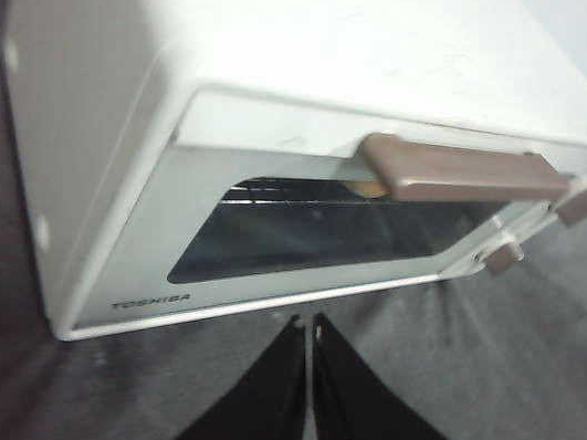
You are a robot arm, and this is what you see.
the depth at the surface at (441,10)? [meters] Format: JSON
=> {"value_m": 0.279}
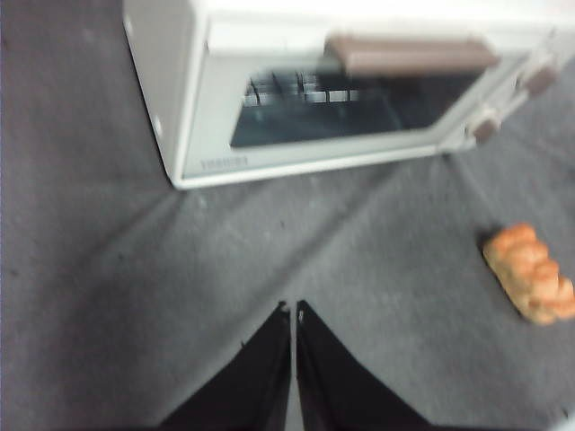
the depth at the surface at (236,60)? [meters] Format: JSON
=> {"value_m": 0.243}
